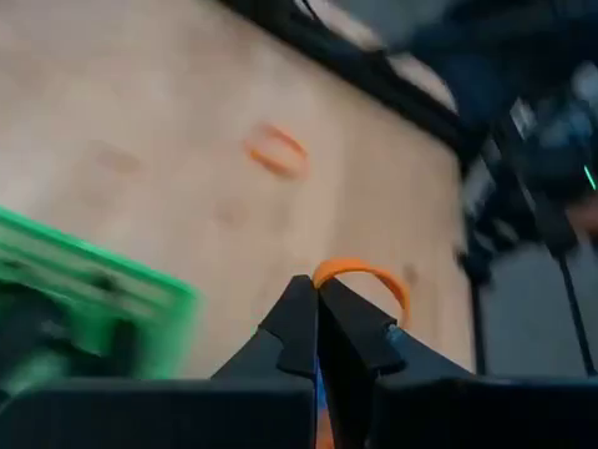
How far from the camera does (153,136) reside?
1.162 feet

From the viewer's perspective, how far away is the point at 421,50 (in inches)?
20.10

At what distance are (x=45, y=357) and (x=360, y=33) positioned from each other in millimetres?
610

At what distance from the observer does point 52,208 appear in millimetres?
277

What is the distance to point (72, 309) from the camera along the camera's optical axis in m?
0.234

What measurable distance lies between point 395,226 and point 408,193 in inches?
2.46

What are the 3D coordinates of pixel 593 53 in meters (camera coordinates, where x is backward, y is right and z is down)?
(-0.487, 0.340, -0.198)

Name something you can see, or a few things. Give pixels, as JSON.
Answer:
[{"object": "orange band", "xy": [360, 277]}]

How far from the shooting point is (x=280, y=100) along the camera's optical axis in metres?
0.470

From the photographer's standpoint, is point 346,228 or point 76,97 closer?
point 76,97

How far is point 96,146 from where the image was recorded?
0.320 m

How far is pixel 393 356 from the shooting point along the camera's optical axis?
6.4cm

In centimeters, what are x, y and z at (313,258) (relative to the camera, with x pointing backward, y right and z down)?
(-37.9, 1.3, 3.2)

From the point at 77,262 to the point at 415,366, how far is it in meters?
0.222

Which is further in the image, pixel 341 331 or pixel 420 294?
pixel 420 294

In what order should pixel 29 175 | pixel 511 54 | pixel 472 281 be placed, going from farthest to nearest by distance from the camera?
pixel 511 54, pixel 472 281, pixel 29 175

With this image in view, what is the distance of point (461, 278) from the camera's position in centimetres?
47.6

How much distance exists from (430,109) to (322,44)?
0.190 meters
